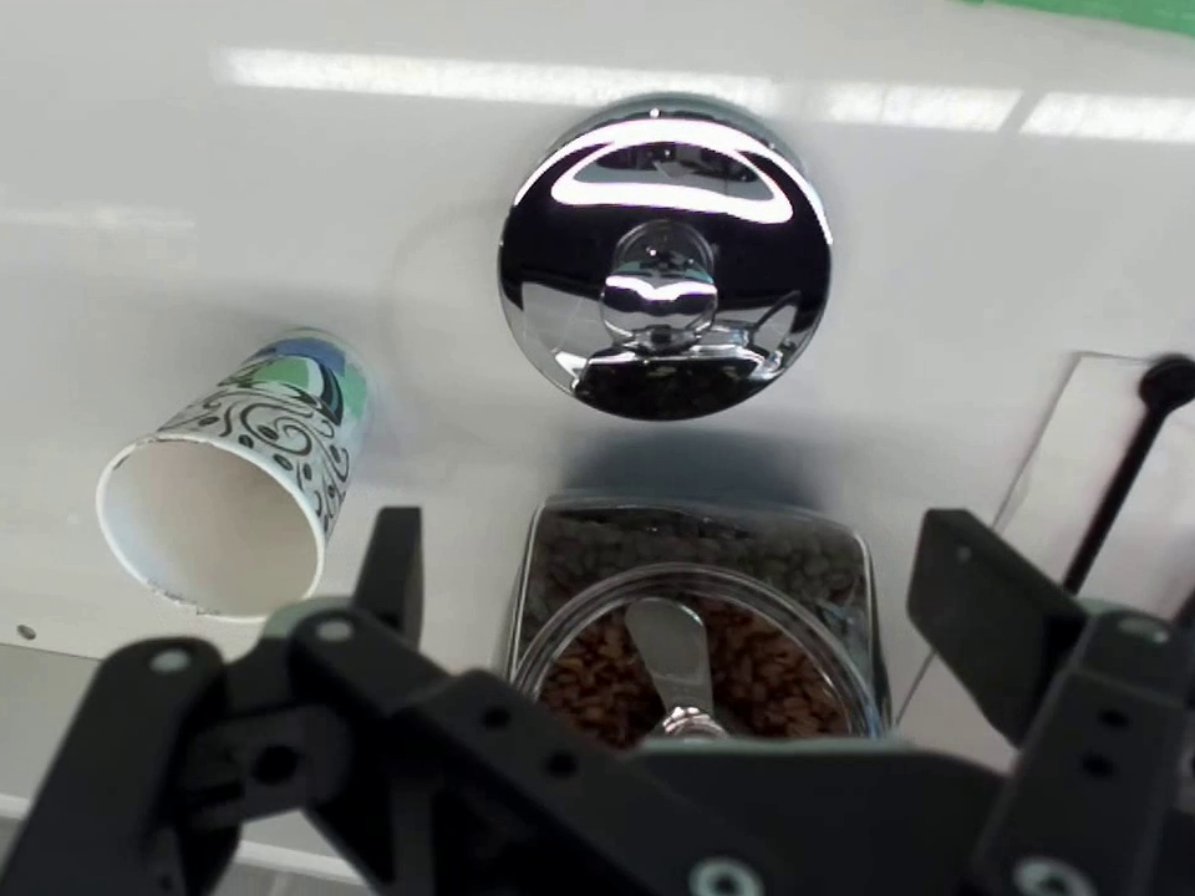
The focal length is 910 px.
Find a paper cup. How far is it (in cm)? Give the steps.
Position in the image: (222, 489)
Edge pixels: (139, 578), (367, 413)
Size in pixels = √((367 - 139)² + (578 - 413)²) = 281 px
Real size ≈ 11.5 cm
Depth = focal length · real size / size in pixels = 910 · 11.5 / 281 = 37.2 cm
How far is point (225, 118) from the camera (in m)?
0.37
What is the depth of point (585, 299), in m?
0.37
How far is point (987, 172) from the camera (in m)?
0.33
